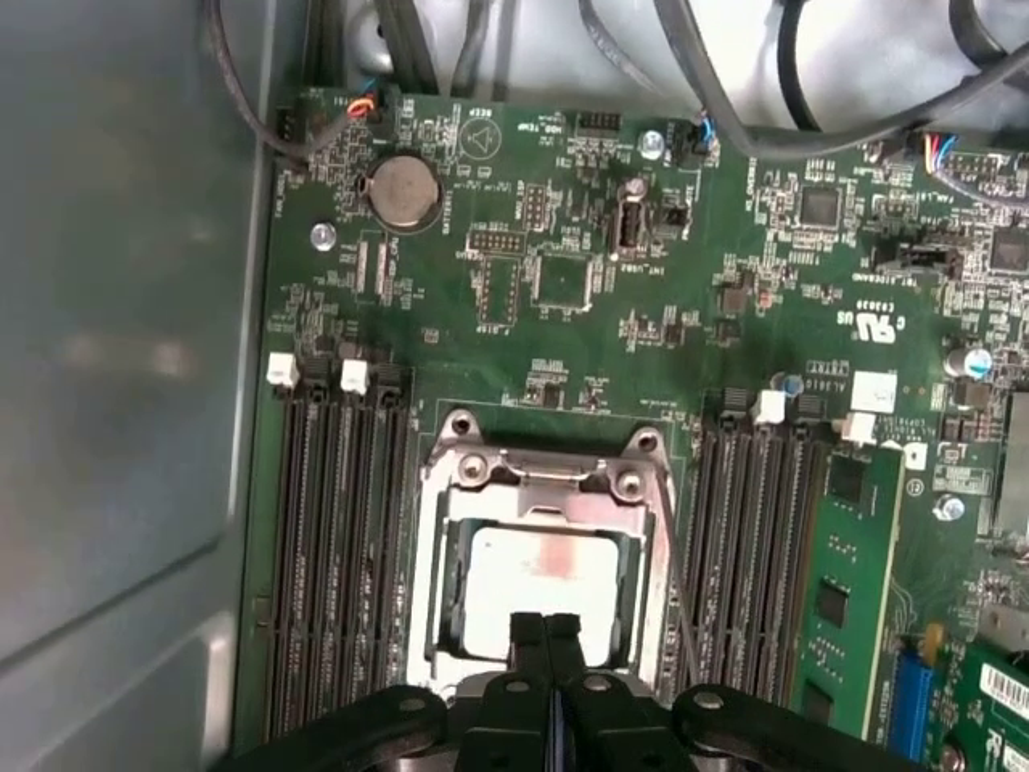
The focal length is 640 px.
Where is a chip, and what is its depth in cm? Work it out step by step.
Position in the image: (820, 201)
Edge pixels: (819, 187), (819, 227)
Apparent span = 227 - 187 = 40 px
Actual span: about 1.2 cm
Distance from the camera = focal length * actual span / apparent span = 640 * 1.2 / 40 = 19.2 cm
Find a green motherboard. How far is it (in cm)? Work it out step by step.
Position in the image: (569, 277)
Edge pixels: (258, 421), (1007, 421)
Apparent span = 1007 - 258 = 749 px
Actual span: about 22.5 cm
Distance from the camera = focal length * actual span / apparent span = 640 * 22.5 / 749 = 19.2 cm
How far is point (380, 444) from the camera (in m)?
0.190
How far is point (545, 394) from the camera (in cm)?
19.0
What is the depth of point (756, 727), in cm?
9.9
